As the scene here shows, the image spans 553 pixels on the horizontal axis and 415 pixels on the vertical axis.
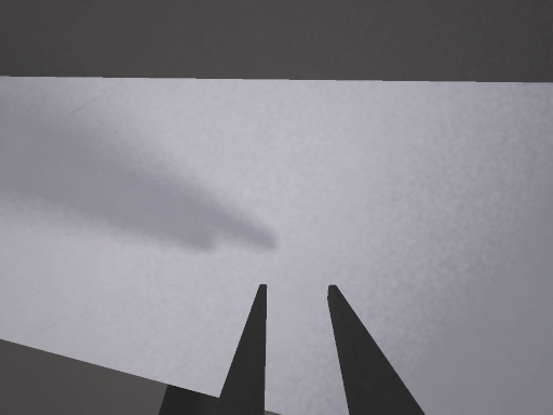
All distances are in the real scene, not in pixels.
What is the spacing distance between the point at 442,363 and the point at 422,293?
0.214ft

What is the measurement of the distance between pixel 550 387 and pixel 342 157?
0.246 metres

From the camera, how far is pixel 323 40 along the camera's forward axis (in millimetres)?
156

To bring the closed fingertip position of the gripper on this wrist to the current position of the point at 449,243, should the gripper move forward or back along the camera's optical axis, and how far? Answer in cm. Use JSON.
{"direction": "forward", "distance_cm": 2.5}

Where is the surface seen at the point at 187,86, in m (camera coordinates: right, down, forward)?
(-0.044, -0.059, 0.162)

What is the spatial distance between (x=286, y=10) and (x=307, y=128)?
0.054 meters

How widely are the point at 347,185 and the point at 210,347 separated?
14.2 cm

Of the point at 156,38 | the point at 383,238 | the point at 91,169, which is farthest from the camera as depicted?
the point at 383,238

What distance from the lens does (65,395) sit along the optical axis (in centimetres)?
120.7

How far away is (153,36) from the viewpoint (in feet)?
0.502

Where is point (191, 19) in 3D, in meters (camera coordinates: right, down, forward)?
(-0.039, -0.086, 0.151)

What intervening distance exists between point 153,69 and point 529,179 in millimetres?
211

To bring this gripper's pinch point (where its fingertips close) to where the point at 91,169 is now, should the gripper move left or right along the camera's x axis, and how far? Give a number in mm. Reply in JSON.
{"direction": "left", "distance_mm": 110}

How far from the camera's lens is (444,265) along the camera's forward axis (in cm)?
20.5

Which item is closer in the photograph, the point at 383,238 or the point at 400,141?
the point at 400,141

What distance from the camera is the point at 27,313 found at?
0.680ft

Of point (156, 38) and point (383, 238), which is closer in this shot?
point (156, 38)

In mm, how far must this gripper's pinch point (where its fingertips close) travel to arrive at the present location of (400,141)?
97

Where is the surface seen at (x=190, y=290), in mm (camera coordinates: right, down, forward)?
(-54, 52, 205)

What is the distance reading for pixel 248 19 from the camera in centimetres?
15.2

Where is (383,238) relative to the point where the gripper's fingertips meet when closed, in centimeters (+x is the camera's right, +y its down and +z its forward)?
(5.3, -2.6, 2.2)

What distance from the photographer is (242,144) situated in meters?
0.173

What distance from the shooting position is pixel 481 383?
24.3 centimetres

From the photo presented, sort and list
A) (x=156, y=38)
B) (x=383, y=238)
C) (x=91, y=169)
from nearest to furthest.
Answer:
1. (x=156, y=38)
2. (x=91, y=169)
3. (x=383, y=238)

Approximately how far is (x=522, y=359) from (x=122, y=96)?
31.0 centimetres

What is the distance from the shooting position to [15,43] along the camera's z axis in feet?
0.499
